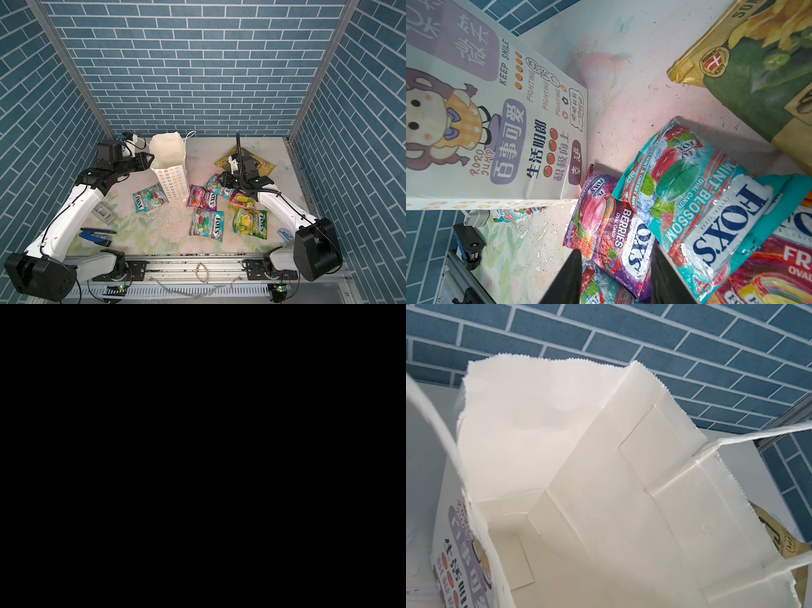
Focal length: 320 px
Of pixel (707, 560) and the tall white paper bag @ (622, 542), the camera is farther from the tall white paper bag @ (622, 542).
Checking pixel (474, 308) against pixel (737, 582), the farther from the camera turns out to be pixel (474, 308).
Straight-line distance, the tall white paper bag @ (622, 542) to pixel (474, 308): 35 centimetres.
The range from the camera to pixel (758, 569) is 19 centimetres.
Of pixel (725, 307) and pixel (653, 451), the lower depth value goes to pixel (653, 451).
